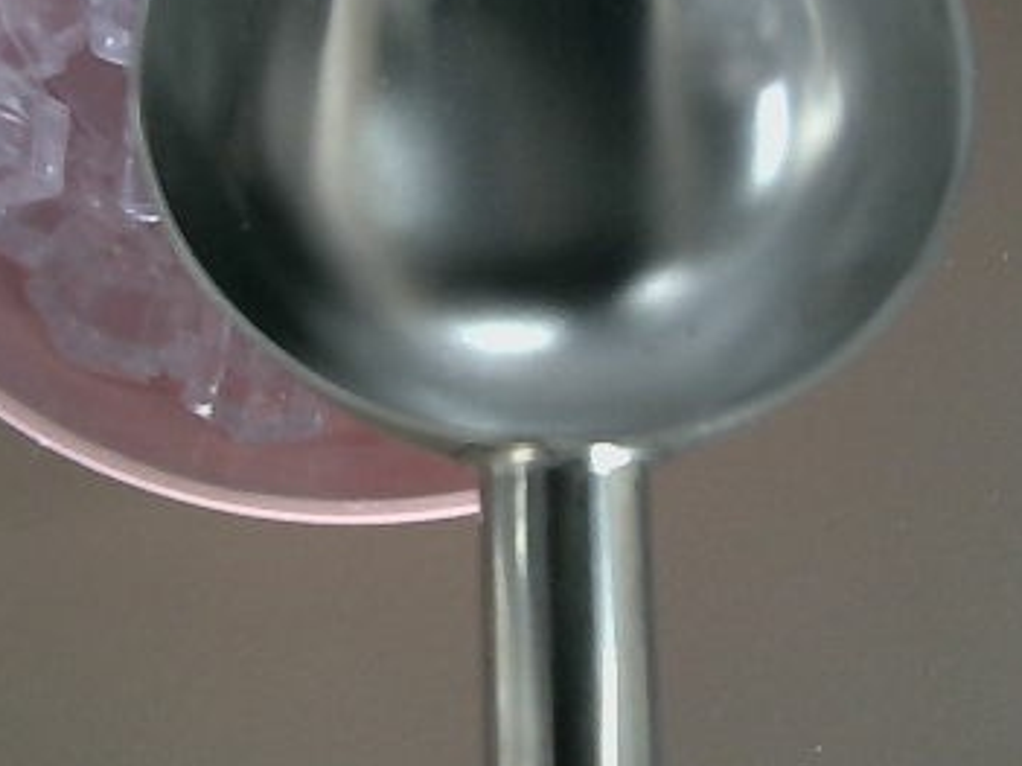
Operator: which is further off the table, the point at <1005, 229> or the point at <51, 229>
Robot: The point at <51, 229>.
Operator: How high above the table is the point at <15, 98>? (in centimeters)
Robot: 6.1 cm.
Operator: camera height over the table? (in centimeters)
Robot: 30.6 cm.
